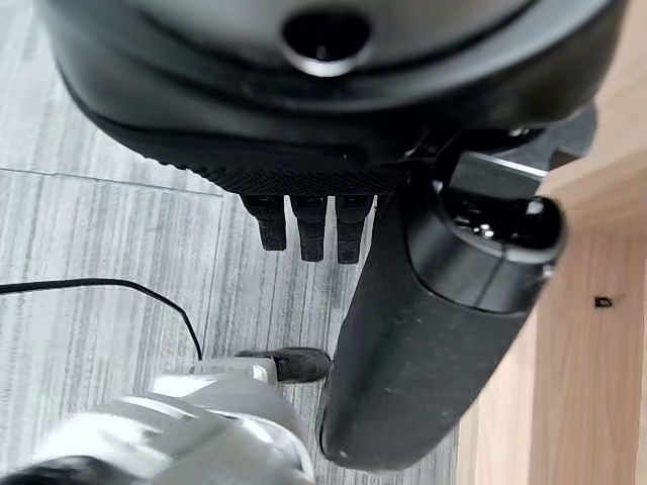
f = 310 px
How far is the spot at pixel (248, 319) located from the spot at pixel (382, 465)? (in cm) About 52.7 cm, straight-line.
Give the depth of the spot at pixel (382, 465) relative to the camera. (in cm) The spot at pixel (382, 465) sits about 8.5 cm away.
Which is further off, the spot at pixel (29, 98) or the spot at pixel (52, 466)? That's the spot at pixel (29, 98).
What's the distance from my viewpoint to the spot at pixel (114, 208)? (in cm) Looks like 56.2 cm.
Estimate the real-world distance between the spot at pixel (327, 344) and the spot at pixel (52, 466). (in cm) roughly 48.4 cm
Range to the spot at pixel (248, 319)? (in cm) The camera is 57.5 cm from the spot at pixel (248, 319).
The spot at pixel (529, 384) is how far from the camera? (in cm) About 50.6 cm from the camera.
